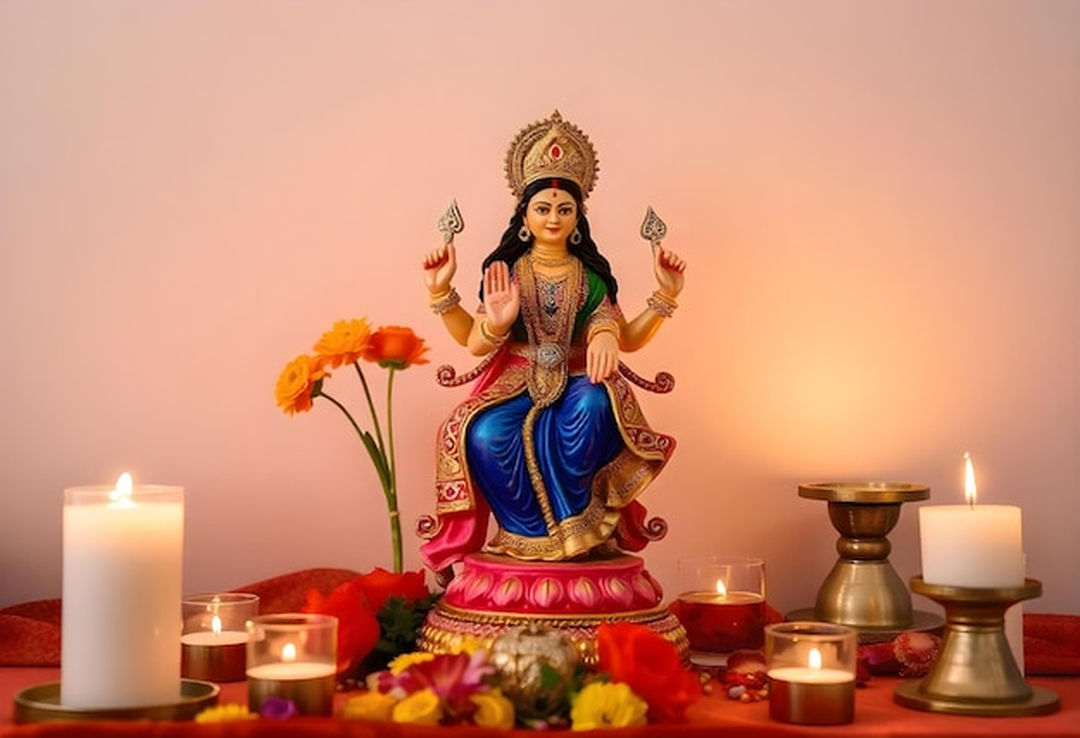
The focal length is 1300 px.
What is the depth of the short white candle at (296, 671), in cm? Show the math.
Edge pixels: (246, 673), (336, 668)
Physical size ~ 7.9 cm
Apparent size = sqrt((336 - 246)**2 + (673 - 668)**2) = 90 px
Depth = focal length * physical size / apparent size = 1300 * 7.9 / 90 = 114.1 cm
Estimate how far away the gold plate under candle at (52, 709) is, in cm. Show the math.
Edge pixels: (14, 705), (218, 699)
Physical size ~ 17.1 cm
Apparent size = sqrt((218 - 14)**2 + (705 - 699)**2) = 204 px
Depth = focal length * physical size / apparent size = 1300 * 17.1 / 204 = 109.0 cm
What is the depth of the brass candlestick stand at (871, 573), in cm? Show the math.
Edge pixels: (866, 481), (866, 642)
Physical size ~ 19.2 cm
Apparent size = 642 - 481 = 161 px
Depth = focal length * physical size / apparent size = 1300 * 19.2 / 161 = 155.0 cm
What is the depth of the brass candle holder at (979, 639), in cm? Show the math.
Edge pixels: (895, 699), (1059, 699)
Physical size ~ 15.1 cm
Apparent size = 1059 - 895 = 164 px
Depth = focal length * physical size / apparent size = 1300 * 15.1 / 164 = 119.7 cm
